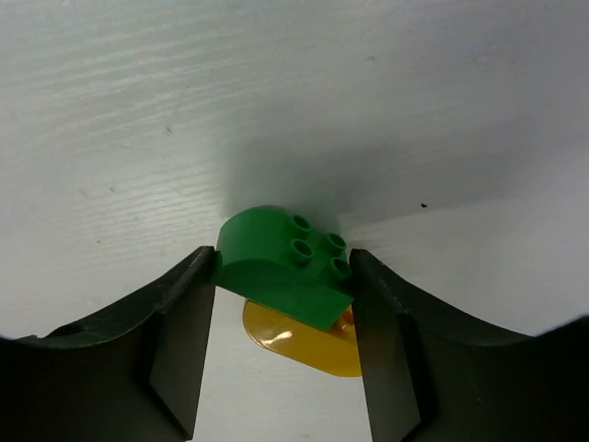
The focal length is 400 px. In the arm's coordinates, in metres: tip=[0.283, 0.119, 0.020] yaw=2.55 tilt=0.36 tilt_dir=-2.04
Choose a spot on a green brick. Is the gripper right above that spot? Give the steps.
Green brick: pixel (285, 264)
Where the gripper would land: (282, 257)
Offset right in the picture ≈ 0.002 m
Offset up in the picture ≈ 0.011 m
Picture right, in the arm's axes = (cos(yaw), sin(yaw)) = (cos(2.55), sin(2.55)) = (-0.830, 0.558)
Picture up, in the arm's axes = (-sin(yaw), cos(yaw)) = (-0.558, -0.830)
Move = offset right * picture right + offset up * picture up = 0.002 * (-0.830, 0.558) + 0.011 * (-0.558, -0.830) = (-0.008, -0.008) m
New position = tip + move = (0.283, 0.119) + (-0.008, -0.008) = (0.275, 0.111) m
Distance to move = sqrt((-0.008)^2 + (-0.008)^2) = 0.011 m
Lined up (within 0.02 m)? 0.011 < 0.02, so yes
